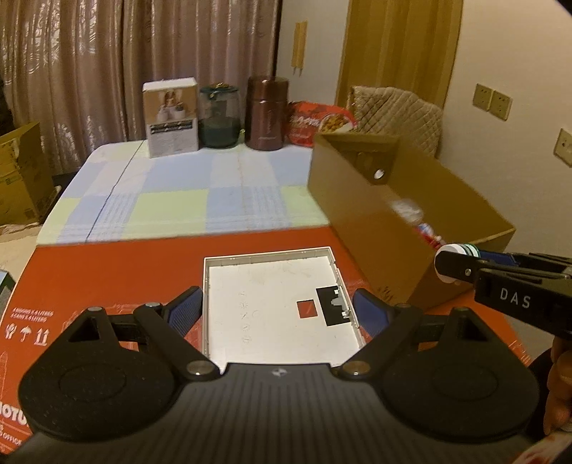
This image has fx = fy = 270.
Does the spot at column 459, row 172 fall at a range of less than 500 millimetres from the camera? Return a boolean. False
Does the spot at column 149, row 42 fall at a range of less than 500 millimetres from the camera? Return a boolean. False
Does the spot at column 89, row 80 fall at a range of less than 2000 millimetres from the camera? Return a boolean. True
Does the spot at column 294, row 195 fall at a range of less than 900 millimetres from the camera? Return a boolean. True
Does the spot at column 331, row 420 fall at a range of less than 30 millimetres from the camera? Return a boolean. False
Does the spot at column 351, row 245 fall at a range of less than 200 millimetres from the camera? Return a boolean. False
